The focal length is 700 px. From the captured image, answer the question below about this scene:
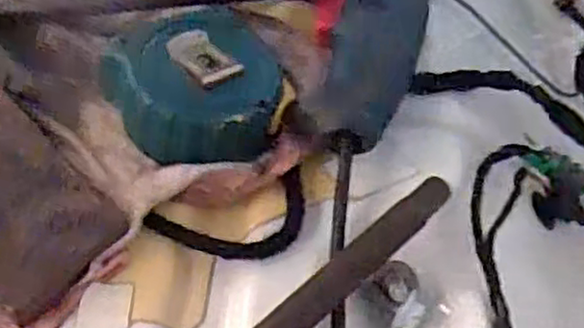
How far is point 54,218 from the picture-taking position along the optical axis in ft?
0.953

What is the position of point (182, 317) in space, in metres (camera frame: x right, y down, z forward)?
(-0.046, 0.065, 0.295)

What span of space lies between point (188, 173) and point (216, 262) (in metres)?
0.042

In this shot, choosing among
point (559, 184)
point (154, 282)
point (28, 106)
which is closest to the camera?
point (154, 282)

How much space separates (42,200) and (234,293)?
9.2cm

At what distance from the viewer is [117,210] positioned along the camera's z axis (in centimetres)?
30.3

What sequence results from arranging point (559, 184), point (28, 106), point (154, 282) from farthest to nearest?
1. point (559, 184)
2. point (28, 106)
3. point (154, 282)

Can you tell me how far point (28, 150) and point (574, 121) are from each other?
11.40 inches

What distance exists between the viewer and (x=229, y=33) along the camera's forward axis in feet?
1.118

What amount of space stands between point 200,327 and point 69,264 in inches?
2.39

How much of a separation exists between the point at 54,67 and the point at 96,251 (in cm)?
11.3

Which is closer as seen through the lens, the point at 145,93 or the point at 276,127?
the point at 145,93

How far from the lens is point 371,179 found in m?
0.349

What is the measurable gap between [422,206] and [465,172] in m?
0.057

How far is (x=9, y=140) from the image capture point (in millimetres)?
314

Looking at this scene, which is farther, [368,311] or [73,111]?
[73,111]

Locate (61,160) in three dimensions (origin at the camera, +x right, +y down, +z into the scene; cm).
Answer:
(-10.5, -0.2, 31.3)

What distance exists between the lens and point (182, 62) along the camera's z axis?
12.53 inches

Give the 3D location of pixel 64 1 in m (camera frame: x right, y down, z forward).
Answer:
(-0.125, -0.089, 0.379)

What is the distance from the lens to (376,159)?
1.167 ft

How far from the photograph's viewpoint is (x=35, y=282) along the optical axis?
28.0cm

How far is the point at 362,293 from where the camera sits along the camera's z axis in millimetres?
316

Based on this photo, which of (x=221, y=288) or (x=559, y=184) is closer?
(x=221, y=288)
